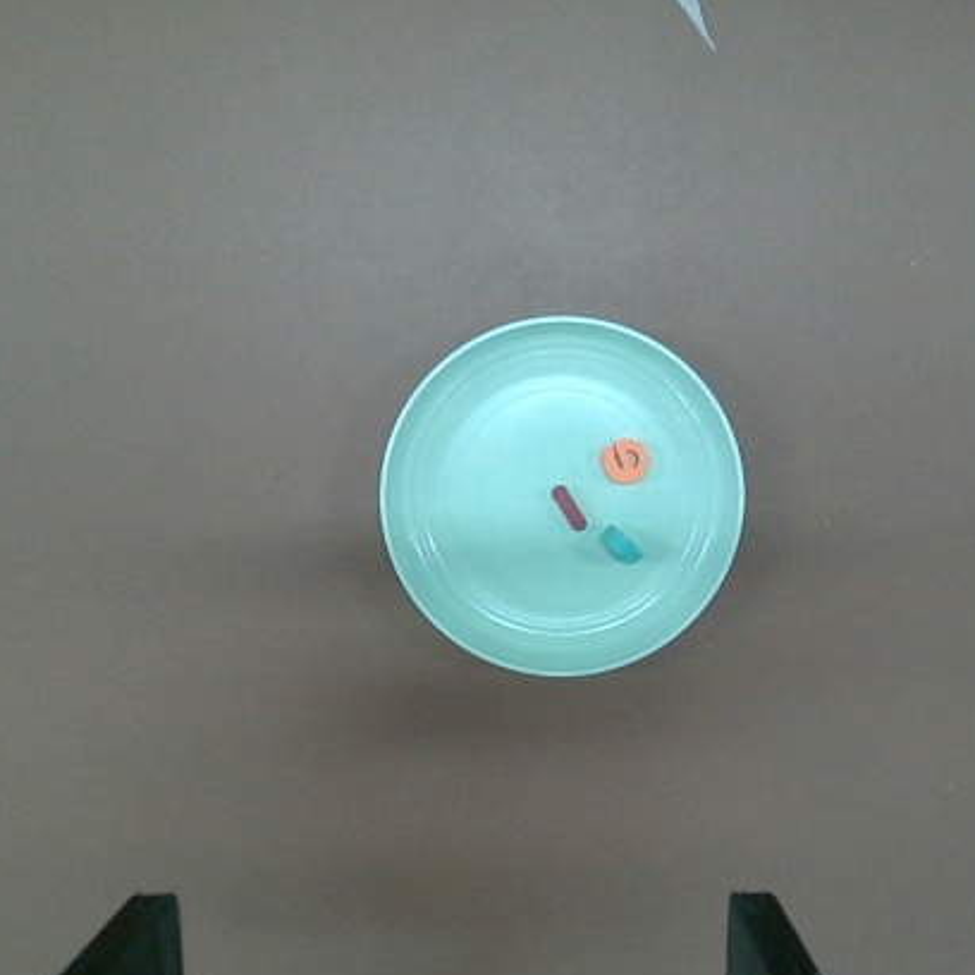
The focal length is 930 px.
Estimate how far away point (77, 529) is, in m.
0.533
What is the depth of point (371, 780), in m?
0.566
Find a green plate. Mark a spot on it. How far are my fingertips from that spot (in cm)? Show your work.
Where the fingertips would meet: pixel (458, 912), depth ≈ 16.4 cm
Green plate: pixel (517, 414), depth ≈ 51.2 cm
Forward = object depth - fingertip depth = 51.2 - 16.4 = 34.8 cm
Right of the fingertips ≈ 1.1 cm
Down from the fingertips ≈ -14.4 cm
Total distance = √(forward² + right² + down²) = √(34.8² + 1.1² + (-14.4)²) = 37.7 cm
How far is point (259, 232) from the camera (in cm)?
49.8
